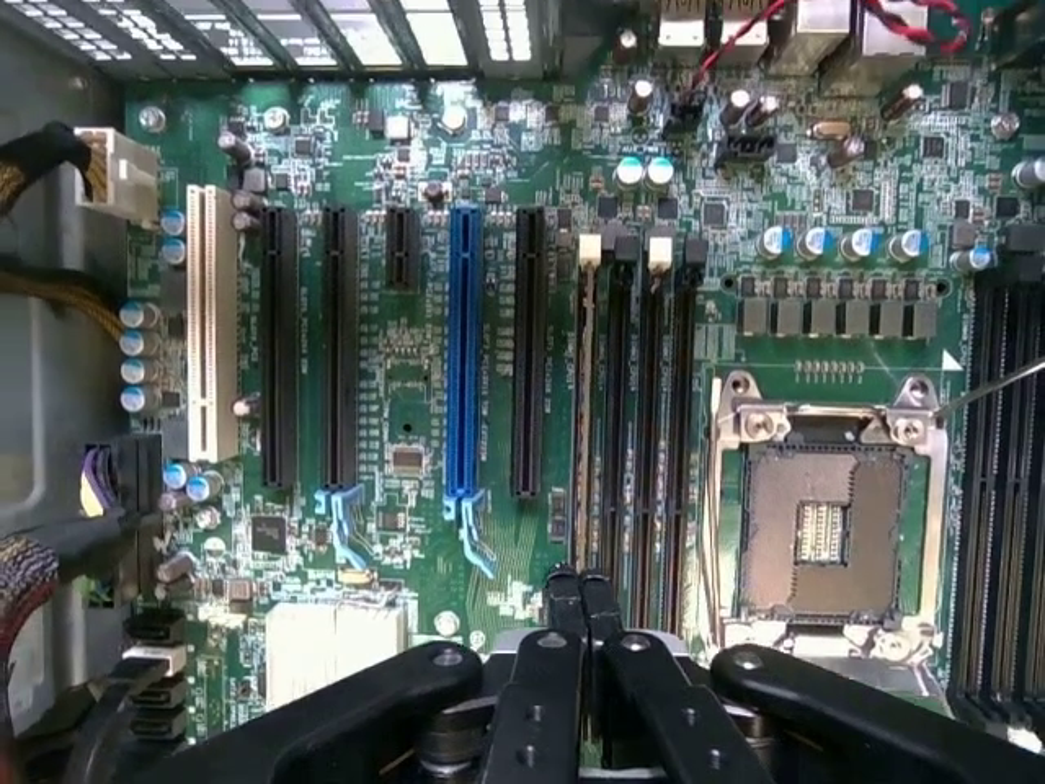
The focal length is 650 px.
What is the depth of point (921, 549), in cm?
20.7
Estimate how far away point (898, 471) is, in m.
0.20
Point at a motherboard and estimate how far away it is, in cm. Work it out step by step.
Pixel: (487, 334)
Edges: (125, 402), (971, 356)
Size in pixels = sqrt((971 - 125)^2 + (402 - 356)^2) = 847 px
Real size: about 27.3 cm
Distance from the camera = focal length * real size / size in pixels = 650 * 27.3 / 847 = 21.0 cm
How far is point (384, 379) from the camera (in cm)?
21.3
